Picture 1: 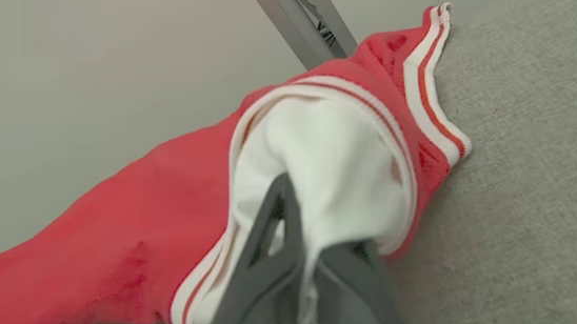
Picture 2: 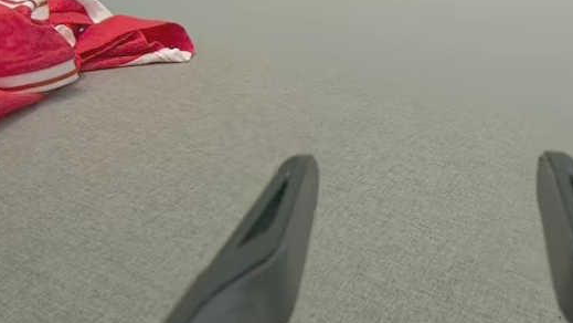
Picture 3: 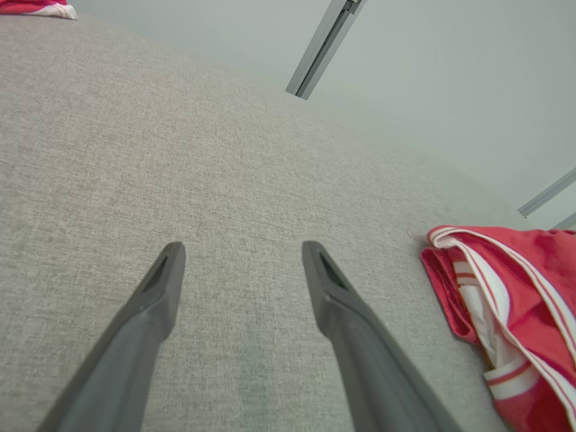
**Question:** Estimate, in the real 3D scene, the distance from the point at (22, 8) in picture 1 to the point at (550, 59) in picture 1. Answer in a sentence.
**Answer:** That's roughly 52.9 centimeters.

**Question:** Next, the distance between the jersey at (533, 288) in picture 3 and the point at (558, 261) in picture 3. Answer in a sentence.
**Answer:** I'd say 4.5 centimeters.

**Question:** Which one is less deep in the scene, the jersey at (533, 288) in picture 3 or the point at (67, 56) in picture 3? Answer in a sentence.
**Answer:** Pretty sure it's the point at (67, 56) in picture 3.

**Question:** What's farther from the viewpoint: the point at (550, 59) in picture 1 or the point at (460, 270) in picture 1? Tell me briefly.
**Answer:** the point at (550, 59) in picture 1

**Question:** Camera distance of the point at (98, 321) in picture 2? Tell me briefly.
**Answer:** Roughly 25.8 centimeters from the viewpoint.

